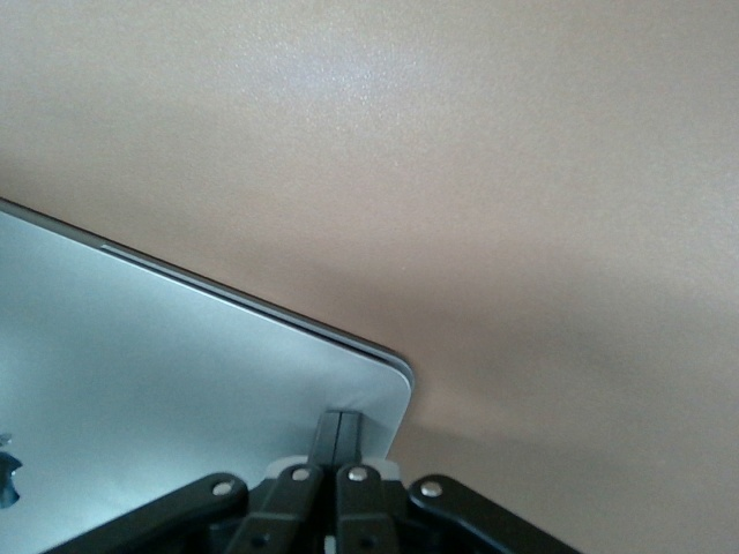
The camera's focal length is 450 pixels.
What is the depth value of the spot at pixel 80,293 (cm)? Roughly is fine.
Approximately 17 centimetres.

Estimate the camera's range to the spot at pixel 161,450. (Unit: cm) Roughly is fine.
Approximately 18 centimetres.

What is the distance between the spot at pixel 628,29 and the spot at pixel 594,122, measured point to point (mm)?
Approximately 29 millimetres.

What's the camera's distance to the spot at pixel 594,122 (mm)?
Approximately 145 millimetres.

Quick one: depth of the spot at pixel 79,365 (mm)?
Approximately 175 millimetres.

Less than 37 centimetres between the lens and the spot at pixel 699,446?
Yes.

